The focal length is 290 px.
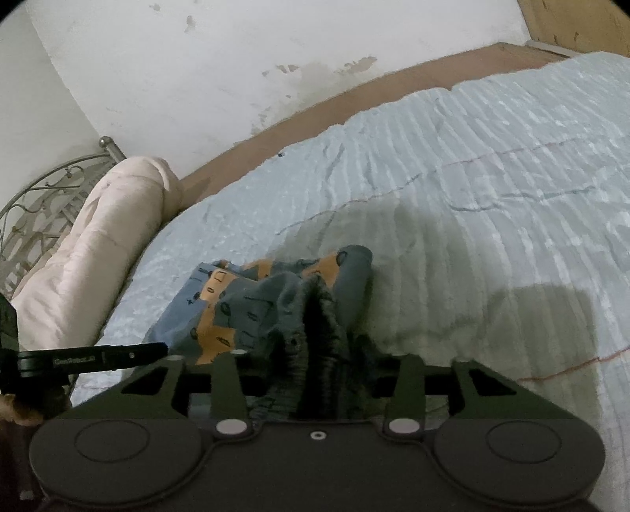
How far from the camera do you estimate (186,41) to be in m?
0.959

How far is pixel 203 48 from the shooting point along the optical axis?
99.1cm

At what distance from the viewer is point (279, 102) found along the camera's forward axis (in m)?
1.192

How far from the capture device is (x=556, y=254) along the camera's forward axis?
13.3 cm

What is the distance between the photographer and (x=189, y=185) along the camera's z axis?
124.3 cm

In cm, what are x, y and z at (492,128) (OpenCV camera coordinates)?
(18.8, -15.3, 25.2)

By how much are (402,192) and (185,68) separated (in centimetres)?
141.7

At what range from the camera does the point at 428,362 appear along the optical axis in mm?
136

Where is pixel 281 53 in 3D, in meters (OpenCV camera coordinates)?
(-0.165, -0.936, 1.012)

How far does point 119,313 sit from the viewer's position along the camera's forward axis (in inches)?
17.95

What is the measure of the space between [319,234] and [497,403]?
239 millimetres

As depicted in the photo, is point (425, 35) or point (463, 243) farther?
point (425, 35)

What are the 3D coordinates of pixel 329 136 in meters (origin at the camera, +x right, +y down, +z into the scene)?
(0.017, -0.238, 0.485)

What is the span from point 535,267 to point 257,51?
1356 mm

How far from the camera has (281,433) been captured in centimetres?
5.3

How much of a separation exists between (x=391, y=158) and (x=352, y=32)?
103.7 centimetres

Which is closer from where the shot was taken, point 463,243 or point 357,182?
point 463,243

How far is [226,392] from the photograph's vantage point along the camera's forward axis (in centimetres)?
6.9

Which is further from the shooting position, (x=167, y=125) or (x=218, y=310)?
(x=167, y=125)

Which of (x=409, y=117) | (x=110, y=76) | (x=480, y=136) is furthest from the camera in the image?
(x=110, y=76)

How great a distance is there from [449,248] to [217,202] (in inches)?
18.40

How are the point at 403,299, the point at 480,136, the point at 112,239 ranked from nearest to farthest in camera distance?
the point at 403,299
the point at 480,136
the point at 112,239

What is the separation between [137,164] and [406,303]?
0.920m
